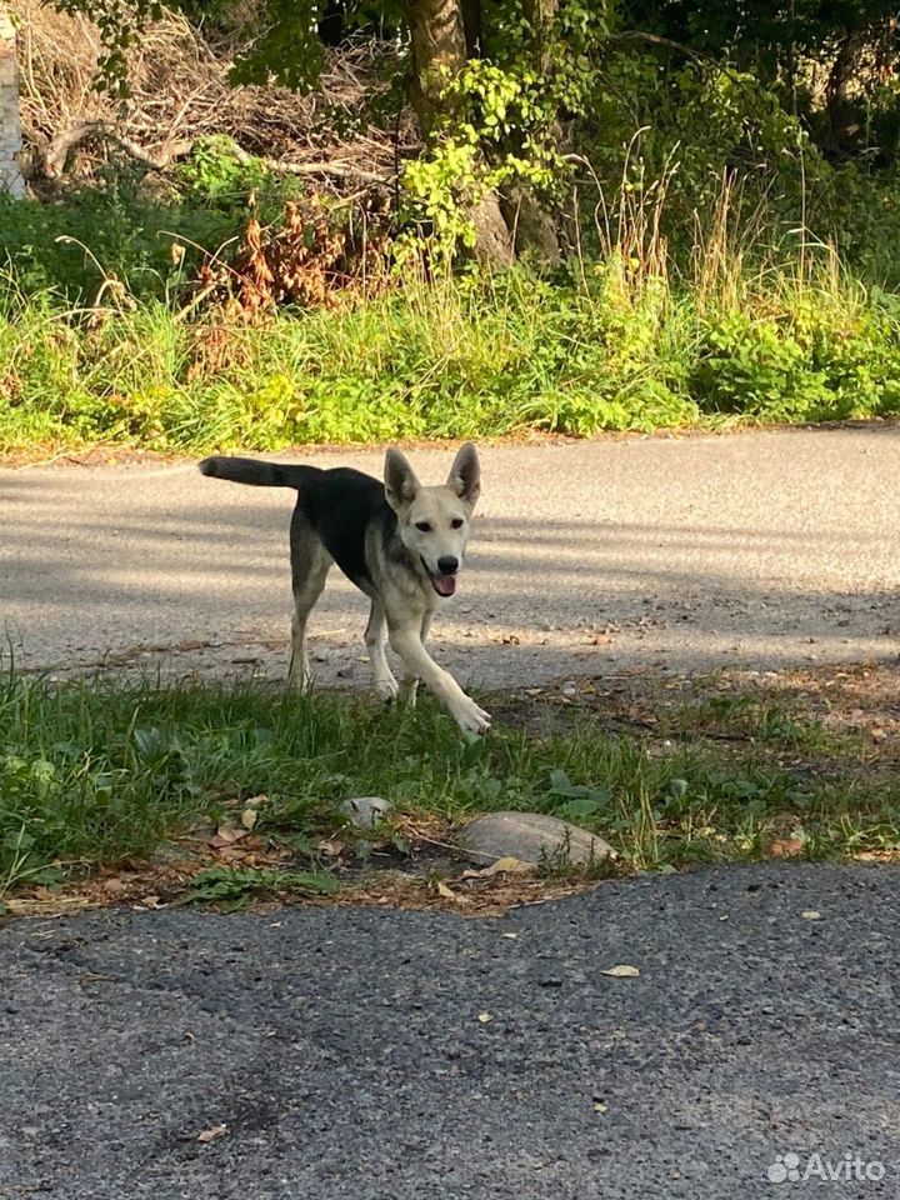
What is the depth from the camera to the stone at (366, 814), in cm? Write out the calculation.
Edge pixels: (342, 813), (390, 807)
Actual size parallel to the image plane ≈ 14.7 cm
Size in the image = √((390 - 342)² + (813 - 807)²) = 48 px
Focal length ≈ 1660 px
Distance = focal length · actual size / size in the image = 1660 · 14.7 / 48 = 508.4 cm
